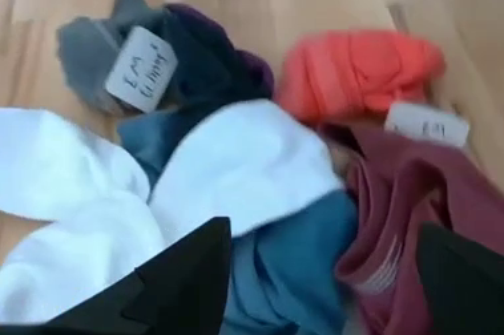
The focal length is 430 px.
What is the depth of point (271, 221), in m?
0.212
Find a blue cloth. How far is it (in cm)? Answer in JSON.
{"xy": [286, 299], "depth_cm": 20.4}
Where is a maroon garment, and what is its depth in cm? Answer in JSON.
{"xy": [415, 182], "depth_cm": 21.6}
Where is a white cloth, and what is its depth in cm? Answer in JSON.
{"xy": [248, 170], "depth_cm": 22.2}
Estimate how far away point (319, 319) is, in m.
0.204
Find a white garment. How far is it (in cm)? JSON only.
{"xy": [85, 250], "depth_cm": 22.2}
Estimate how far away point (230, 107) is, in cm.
24.2
